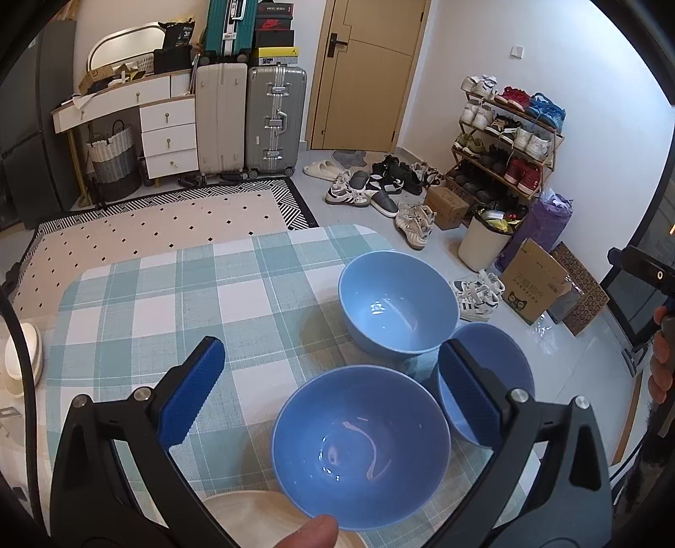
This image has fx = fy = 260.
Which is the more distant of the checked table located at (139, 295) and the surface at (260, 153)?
surface at (260, 153)
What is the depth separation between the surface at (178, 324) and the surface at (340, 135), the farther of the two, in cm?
219.5
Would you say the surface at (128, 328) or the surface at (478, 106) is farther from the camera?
surface at (478, 106)
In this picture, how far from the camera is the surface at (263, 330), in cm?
42.6
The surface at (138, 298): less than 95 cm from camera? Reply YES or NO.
YES
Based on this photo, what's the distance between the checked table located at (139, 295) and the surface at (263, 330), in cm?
27.4
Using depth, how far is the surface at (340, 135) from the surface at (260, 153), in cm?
114.7
